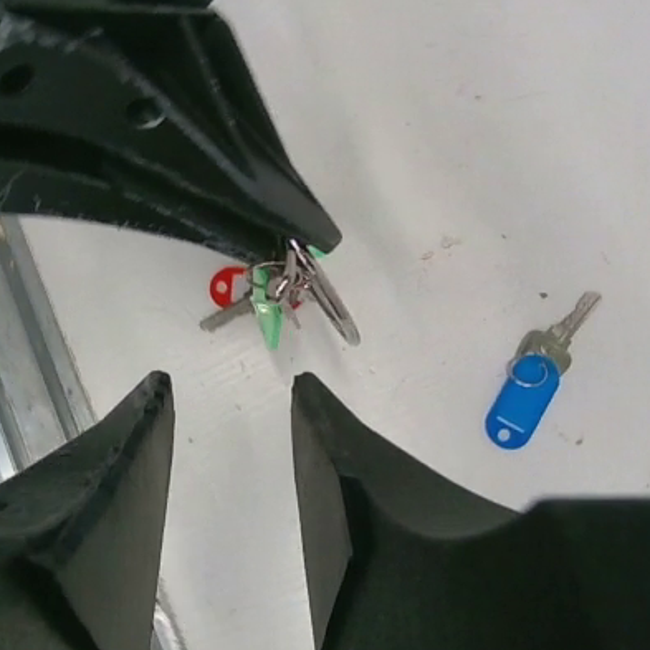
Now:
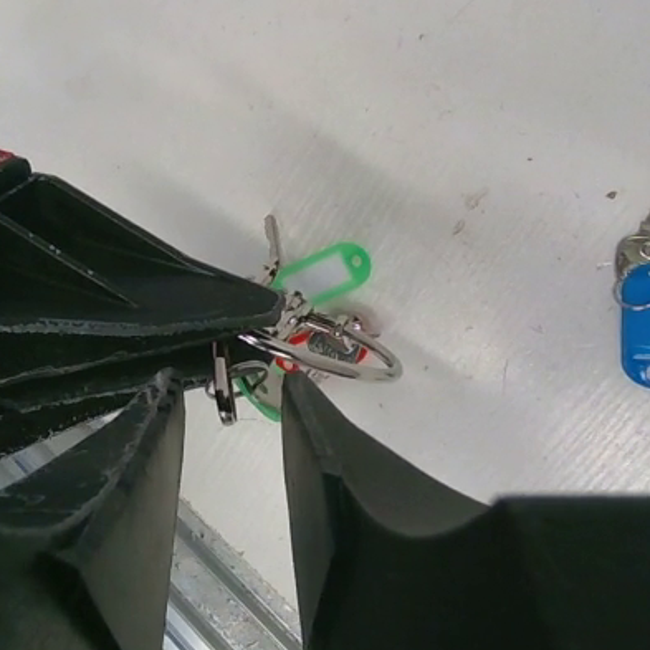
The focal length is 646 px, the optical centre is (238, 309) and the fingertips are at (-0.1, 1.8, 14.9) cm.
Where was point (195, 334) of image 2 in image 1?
[282, 222]
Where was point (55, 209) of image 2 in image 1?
[208, 49]
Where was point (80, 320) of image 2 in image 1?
[222, 155]
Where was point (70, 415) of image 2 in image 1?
[150, 221]
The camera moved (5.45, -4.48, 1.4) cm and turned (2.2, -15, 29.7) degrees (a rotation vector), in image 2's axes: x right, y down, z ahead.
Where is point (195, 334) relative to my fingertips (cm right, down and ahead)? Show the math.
In image 1: (282, 222)
Lens distortion: small
Without the rotation = (282, 222) rotated by (-2.2, 15, -29.7) degrees = (405, 188)
Disparity in x = 405 - 195 = 210 px
Pixels from centre = 405 - 238 = 167 px
Depth = (focal length × move right - pixels from centre × move ahead) / disparity = (646 × 5.45 - 167 × 1.4) / 210 = (3520.7 - 233.8) / 210 = 3286.9 / 210 = 15.7 cm
Right of the camera = (x - centre x) × depth / focal length = (195 - 238) × 15.7 / 646 = -1.0 cm
Down from the camera = (y - centre y) × depth / focal length = (334 - 309) × 15.7 / 646 = 0.6 cm
From the fingertips = (right, down, depth) - fingertips = (-1.0, 0.6, 15.7) - (-0.1, 1.8, 14.9) = (-0.9, -1.2, 0.8) cm
Is that point where the fingertips would close? maybe
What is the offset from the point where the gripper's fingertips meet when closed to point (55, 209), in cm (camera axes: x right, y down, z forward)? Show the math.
In image 1: (208, 49)
Lens distortion: small
Without the rotation = (208, 49) rotated by (-2.2, 15, -29.7) degrees = (253, 83)
Disparity in x = 253 - 55 = 198 px
Pixels from centre = 253 - 238 = 15 px
Depth = (focal length × move right - pixels from centre × move ahead) / disparity = (646 × 5.45 - 15 × 1.4) / 198 = (3520.7 - 21) / 198 = 3499.7 / 198 = 17.7 cm
Right of the camera = (x - centre x) × depth / focal length = (55 - 238) × 17.7 / 646 = -5.0 cm
Down from the camera = (y - centre y) × depth / focal length = (209 - 309) × 17.7 / 646 = -2.7 cm
From the fingertips = (right, down, depth) - fingertips = (-5.0, -2.7, 17.7) - (-0.1, 1.8, 14.9) = (-4.9, -4.5, 2.8) cm
Is that point where the fingertips would close? no
